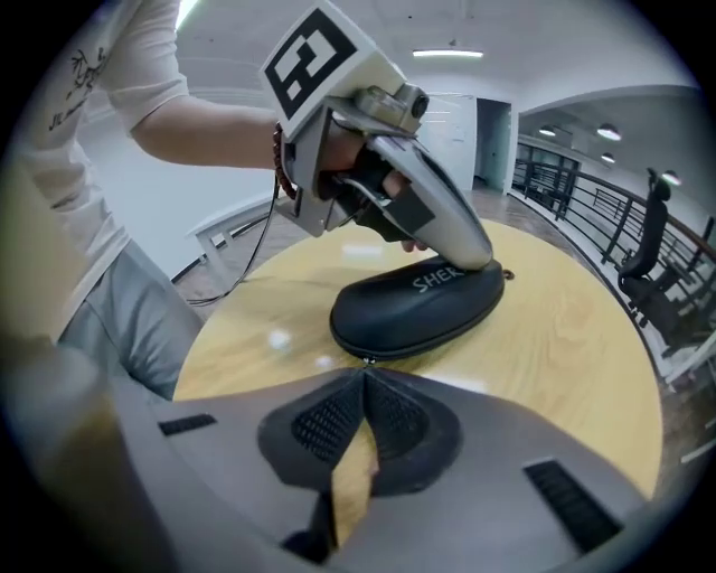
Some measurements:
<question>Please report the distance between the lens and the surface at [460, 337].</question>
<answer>About 0.136 m.</answer>
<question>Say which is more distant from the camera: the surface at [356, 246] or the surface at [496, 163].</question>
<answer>The surface at [496, 163].</answer>
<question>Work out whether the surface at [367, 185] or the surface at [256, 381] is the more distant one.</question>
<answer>The surface at [256, 381].</answer>
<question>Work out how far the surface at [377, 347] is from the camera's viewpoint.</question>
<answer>About 0.115 m.</answer>
